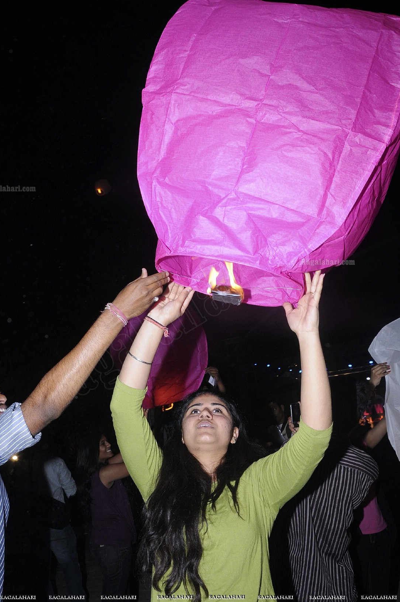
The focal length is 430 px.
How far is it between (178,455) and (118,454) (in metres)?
2.50

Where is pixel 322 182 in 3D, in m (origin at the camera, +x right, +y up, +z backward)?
(0.30, 0.29, -1.07)

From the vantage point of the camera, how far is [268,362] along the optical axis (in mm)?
15113

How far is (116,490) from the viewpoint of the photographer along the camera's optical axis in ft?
11.8

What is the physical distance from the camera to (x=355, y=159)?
1.09 m

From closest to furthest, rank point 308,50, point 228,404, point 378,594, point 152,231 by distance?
point 308,50 < point 228,404 < point 378,594 < point 152,231

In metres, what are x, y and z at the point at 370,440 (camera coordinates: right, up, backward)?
(1.38, -1.13, -3.45)

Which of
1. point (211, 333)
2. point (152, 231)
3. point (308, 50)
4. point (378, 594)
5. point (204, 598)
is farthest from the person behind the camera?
point (211, 333)

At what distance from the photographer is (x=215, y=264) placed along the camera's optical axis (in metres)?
1.49

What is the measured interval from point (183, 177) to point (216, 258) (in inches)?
8.9

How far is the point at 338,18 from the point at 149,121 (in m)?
0.58

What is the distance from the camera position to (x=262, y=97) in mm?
1086

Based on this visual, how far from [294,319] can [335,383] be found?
35.7ft

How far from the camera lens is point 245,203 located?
1.08 meters

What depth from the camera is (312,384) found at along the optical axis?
1.50 m

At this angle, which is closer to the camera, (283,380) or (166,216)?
(166,216)

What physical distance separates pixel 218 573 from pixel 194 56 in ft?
5.38

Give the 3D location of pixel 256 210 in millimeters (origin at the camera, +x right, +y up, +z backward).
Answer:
(143, 227, -1080)

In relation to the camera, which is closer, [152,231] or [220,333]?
[152,231]

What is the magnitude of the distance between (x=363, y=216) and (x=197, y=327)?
5.44 feet

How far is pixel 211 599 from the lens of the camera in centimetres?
146

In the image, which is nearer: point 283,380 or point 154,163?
point 154,163

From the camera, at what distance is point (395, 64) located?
3.78 feet
